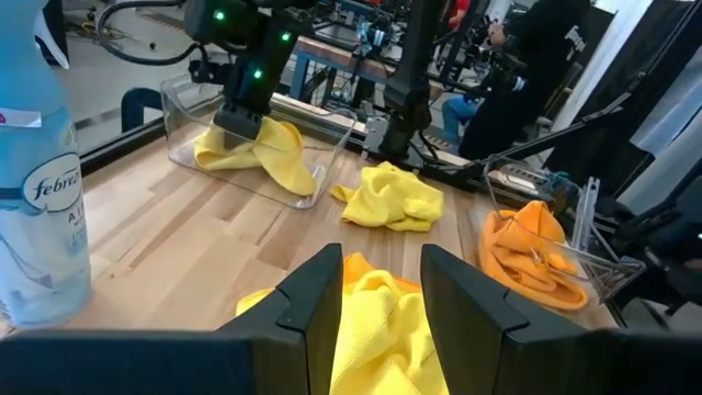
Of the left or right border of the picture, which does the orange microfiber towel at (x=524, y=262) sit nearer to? Right
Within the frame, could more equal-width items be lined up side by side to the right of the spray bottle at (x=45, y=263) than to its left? Yes
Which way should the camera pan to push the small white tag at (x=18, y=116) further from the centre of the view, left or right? Right
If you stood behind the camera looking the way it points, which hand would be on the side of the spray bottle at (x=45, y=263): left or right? Left
